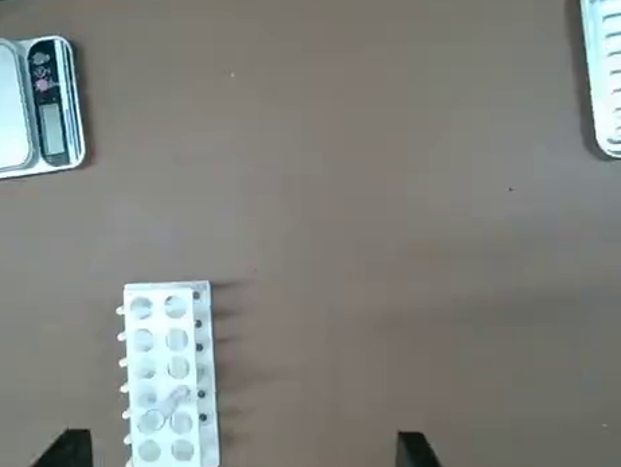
the point at [549, 365] observed depth (millimetres): 601
Euclidean distance the point at [316, 24] to the point at [460, 464] (millimetres): 529
distance camera to the point at [316, 24] (millimetres): 601
the point at [10, 97] range from camera (millimetres): 568
the point at [580, 20] → the point at [293, 264] length (millimetres): 411
the point at [293, 264] depth estimate (millimetres): 599
